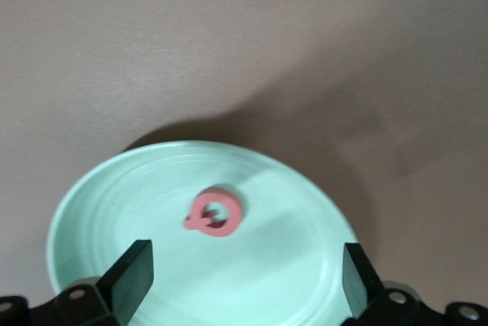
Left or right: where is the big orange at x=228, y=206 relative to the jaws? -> Not in the image
